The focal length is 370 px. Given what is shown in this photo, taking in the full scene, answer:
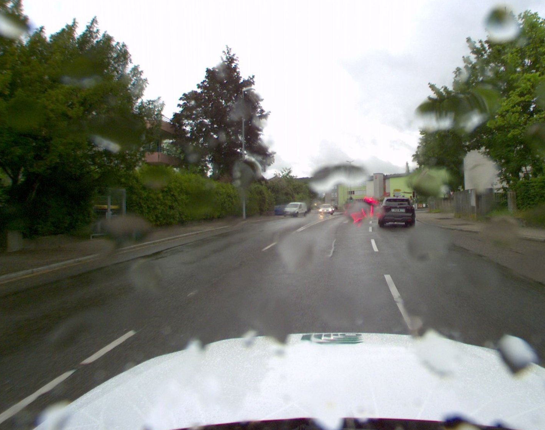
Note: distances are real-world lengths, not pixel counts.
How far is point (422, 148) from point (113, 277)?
45403mm

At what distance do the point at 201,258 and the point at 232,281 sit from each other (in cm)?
331

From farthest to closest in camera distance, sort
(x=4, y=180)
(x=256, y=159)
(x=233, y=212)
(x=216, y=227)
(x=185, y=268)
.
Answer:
(x=256, y=159) → (x=233, y=212) → (x=216, y=227) → (x=4, y=180) → (x=185, y=268)

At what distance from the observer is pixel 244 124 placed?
33.1m

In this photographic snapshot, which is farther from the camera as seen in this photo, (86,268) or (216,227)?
(216,227)

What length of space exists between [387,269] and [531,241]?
6373 millimetres

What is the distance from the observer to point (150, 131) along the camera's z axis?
45.8 feet

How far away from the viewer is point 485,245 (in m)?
10.2

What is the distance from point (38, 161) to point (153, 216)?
992 centimetres

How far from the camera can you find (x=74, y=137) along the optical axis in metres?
10.9

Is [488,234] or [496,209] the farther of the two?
[496,209]

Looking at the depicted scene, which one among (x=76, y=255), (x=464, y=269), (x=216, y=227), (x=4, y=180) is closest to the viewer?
(x=464, y=269)

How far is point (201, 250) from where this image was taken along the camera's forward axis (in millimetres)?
11966

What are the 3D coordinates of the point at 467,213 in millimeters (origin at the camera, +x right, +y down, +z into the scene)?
(11914, -48, 21134)

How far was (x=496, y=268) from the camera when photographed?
701 centimetres

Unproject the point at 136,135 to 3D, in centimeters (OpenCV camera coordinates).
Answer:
(-446, -267, 1312)

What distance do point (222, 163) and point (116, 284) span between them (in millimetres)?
27205

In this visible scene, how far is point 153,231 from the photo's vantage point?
2005 centimetres

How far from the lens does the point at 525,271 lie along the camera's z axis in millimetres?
6710

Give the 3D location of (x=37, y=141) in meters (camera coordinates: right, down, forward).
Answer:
(-6.05, -1.95, 10.65)

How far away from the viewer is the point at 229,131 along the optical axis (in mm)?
34191

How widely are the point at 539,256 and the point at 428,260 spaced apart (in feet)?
8.52

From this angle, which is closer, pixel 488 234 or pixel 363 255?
pixel 363 255
